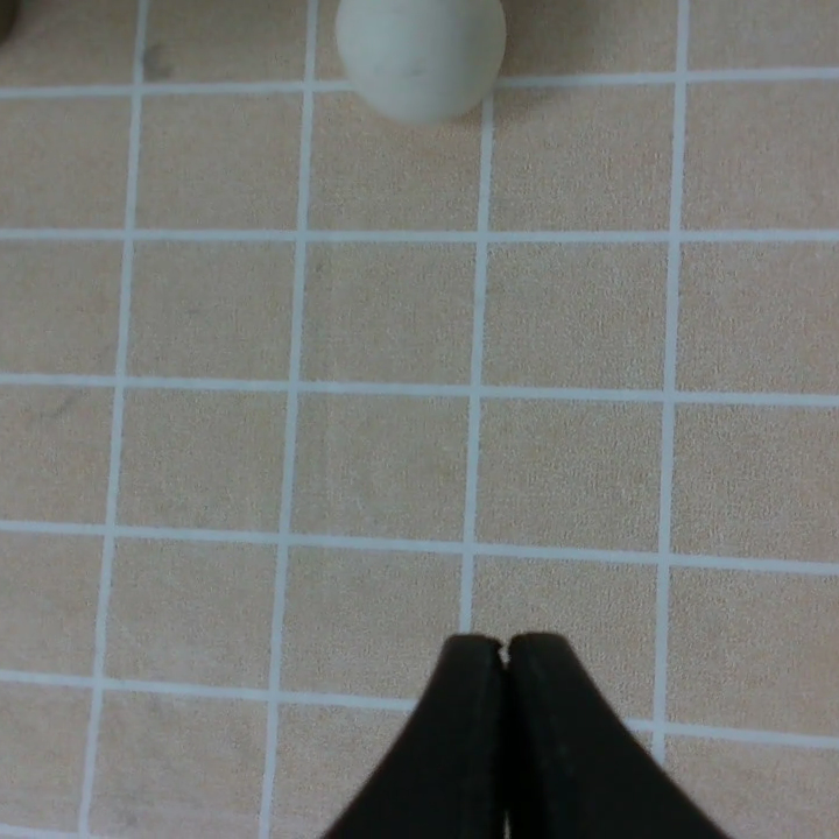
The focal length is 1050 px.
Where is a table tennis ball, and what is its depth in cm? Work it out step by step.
Location: (417, 44)
Opposite edges: (343, 61), (500, 61)
Size in pixels = 500 - 343 = 157 px
Physical size ≈ 3.7 cm
Depth = focal length × physical size / size in pixels = 1050 × 3.7 / 157 = 24.7 cm
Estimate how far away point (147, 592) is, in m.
0.277
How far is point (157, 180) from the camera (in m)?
0.283
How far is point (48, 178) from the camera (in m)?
0.288
